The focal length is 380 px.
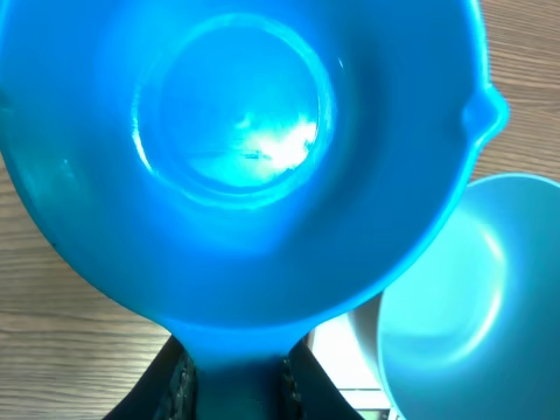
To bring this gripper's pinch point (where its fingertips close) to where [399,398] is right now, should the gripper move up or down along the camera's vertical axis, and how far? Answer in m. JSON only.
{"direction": "down", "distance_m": 0.085}

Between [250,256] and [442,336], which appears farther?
[442,336]

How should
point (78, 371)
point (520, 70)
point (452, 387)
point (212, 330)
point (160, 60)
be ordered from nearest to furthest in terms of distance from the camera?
point (212, 330) → point (160, 60) → point (78, 371) → point (452, 387) → point (520, 70)

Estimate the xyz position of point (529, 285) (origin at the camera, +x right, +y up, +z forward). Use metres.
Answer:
(0.178, -0.054, 0.288)

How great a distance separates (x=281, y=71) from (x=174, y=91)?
0.030m

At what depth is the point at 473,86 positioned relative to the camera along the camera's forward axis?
0.086m

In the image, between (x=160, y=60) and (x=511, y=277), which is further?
(x=511, y=277)

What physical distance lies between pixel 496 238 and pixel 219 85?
260 mm

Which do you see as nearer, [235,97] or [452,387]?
[235,97]

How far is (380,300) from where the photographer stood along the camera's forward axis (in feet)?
0.656

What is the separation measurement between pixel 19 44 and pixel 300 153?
0.073 meters

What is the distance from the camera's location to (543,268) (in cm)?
27.8

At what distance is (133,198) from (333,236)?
0.177ft

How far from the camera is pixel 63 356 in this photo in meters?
0.243

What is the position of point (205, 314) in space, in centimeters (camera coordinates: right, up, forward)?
(-1.6, -2.2, 7.9)

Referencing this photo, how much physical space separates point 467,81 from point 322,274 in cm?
5.4

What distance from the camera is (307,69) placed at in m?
0.107

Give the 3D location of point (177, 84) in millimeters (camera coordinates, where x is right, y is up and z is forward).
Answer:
(-29, 35, 104)

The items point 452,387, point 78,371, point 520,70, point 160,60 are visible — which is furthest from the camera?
point 520,70

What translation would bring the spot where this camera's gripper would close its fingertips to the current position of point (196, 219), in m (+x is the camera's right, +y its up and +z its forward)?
(-0.014, 0.031, 0.013)

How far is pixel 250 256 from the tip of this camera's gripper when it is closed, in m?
0.023

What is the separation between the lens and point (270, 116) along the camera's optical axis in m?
0.108

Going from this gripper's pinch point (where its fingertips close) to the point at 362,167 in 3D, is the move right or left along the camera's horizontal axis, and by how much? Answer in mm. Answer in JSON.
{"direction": "right", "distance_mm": 31}

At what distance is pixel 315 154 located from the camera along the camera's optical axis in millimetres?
110

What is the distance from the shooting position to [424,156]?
9.2 cm

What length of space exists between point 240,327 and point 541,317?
0.283 metres

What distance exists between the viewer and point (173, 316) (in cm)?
7.5
